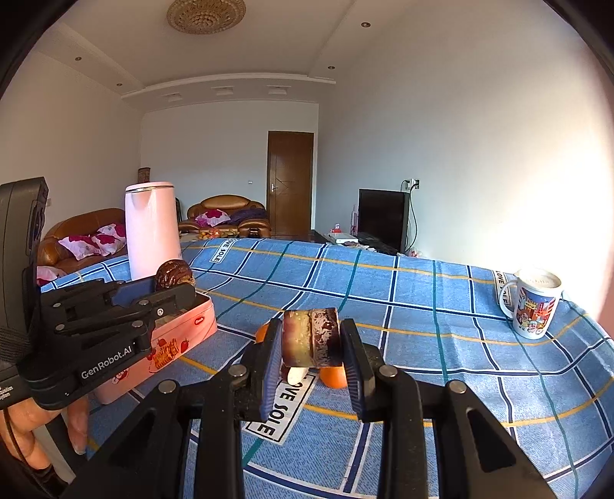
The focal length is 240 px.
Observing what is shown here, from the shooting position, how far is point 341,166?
3.04 metres

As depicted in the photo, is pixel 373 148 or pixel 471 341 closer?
pixel 471 341

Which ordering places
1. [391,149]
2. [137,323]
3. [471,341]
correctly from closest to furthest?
[137,323], [471,341], [391,149]

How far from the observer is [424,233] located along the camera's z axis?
1.55 meters

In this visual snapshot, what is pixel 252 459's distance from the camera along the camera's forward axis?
0.420 ft

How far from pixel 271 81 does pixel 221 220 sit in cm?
242.0

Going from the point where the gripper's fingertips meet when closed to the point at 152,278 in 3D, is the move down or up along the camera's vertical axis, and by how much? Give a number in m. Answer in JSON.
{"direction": "up", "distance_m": 0.026}

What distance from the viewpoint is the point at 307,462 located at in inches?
5.10

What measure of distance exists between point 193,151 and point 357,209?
10.647 ft

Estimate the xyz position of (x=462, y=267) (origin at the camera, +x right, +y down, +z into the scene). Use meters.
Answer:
(0.299, 0.005, 0.394)

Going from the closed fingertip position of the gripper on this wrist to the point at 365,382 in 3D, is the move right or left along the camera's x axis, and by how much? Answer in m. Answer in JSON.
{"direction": "right", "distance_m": 0.018}

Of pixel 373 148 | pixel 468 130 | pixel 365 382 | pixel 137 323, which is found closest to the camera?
pixel 365 382

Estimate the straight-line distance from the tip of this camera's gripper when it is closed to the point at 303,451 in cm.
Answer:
10.8

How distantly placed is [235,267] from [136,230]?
237mm

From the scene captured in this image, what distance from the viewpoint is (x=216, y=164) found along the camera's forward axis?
3.78 m

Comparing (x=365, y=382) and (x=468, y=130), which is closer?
(x=365, y=382)

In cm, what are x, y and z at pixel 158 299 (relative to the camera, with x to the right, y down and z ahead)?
(-10.0, 2.3, 13.2)

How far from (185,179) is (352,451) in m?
4.59

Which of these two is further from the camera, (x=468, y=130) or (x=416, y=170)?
(x=416, y=170)

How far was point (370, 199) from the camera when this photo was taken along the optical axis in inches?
77.28

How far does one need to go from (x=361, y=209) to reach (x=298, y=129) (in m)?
2.84

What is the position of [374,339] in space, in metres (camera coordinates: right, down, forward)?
(0.084, 0.098, 0.288)

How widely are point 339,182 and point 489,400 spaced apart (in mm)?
3326

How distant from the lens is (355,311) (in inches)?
13.99

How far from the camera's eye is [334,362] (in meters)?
0.11

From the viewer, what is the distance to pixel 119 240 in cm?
210.5

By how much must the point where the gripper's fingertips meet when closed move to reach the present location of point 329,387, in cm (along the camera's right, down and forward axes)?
(1.8, 8.2, 7.7)
